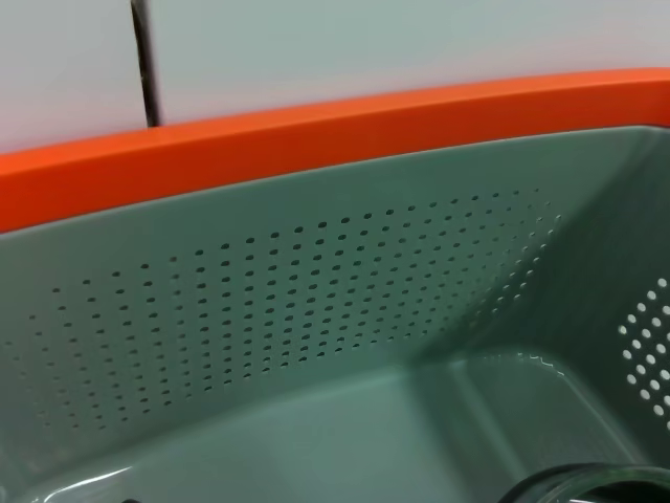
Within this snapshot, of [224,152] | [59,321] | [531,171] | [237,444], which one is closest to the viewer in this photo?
[224,152]

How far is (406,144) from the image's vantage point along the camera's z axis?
238 mm

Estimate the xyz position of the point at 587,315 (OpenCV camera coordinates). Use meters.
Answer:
(0.140, 0.033, 0.348)

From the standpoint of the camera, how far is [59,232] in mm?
206

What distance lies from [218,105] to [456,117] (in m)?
0.089

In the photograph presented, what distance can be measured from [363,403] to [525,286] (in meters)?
0.111

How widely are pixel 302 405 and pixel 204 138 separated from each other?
0.656ft

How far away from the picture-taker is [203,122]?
20.6cm

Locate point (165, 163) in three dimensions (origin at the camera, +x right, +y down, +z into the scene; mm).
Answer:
(-51, -29, 201)

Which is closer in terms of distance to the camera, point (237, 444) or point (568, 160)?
point (568, 160)

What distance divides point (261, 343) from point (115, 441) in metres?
0.090

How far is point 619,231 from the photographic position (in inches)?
12.14

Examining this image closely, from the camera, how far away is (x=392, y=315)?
32.8cm

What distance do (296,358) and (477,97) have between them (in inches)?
6.43

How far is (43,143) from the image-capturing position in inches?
7.53

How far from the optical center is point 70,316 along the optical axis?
9.40 inches

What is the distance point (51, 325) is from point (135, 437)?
10.9cm

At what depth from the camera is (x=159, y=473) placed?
1.071ft

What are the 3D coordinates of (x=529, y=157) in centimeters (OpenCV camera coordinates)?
(8.3, -4.1, 26.6)

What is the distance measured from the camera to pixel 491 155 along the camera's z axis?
258mm

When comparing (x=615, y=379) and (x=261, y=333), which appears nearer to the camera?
(x=261, y=333)

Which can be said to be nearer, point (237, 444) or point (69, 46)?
point (69, 46)

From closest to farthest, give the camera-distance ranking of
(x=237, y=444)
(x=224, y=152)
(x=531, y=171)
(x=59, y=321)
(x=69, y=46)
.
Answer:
(x=69, y=46) → (x=224, y=152) → (x=59, y=321) → (x=531, y=171) → (x=237, y=444)
